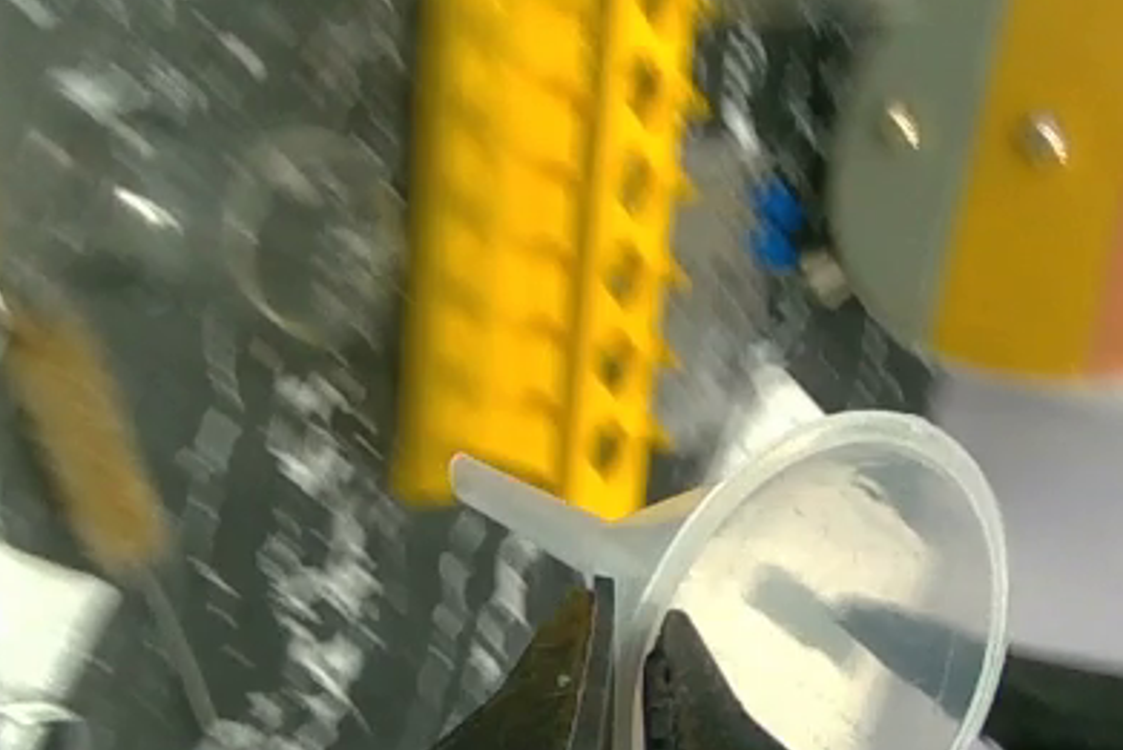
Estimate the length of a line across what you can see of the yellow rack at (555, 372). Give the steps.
Real size ≈ 10.3 cm
Edge pixels: (414, 173), (680, 194)
Apparent size = √((680 − 414)² + (194 − 173)²) = 267 px
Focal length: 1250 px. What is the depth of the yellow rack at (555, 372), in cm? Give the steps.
Distance = focal length × real size / apparent size = 1250 × 10.3 / 267 = 48.2 cm
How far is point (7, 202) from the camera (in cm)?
35.5
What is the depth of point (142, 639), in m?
0.422
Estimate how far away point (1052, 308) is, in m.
0.596
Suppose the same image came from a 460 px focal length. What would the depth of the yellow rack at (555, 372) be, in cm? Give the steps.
Distance = focal length × real size / apparent size = 460 × 10.3 / 267 = 17.7 cm
